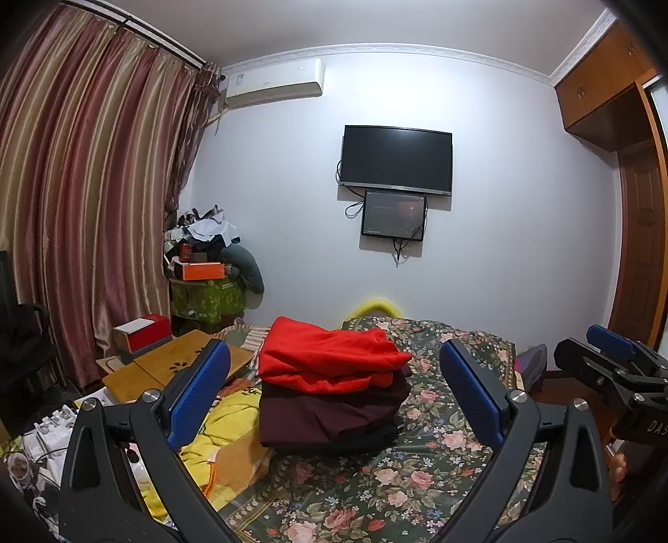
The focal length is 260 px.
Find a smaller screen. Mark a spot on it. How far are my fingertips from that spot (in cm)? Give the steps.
Where the fingertips would meet: pixel (333, 336), depth ≈ 13.1 cm
Smaller screen: pixel (392, 217), depth ≈ 150.0 cm
Forward = object depth - fingertip depth = 150.0 - 13.1 = 136.9 cm
Right of the fingertips ≈ 35.3 cm
Down from the fingertips ≈ -35.0 cm
Distance = sqrt(forward^2 + right^2 + down^2) = sqrt(136.9^2 + 35.3^2 + (-35.0)^2) = 145.6 cm
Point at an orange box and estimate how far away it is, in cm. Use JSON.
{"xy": [202, 271], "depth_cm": 134.9}
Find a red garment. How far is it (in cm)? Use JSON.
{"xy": [329, 355], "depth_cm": 37.8}
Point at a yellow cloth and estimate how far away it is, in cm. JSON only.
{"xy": [225, 442], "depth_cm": 39.9}
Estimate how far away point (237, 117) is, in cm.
172.8
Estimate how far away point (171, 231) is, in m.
1.546
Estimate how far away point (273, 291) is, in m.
1.794
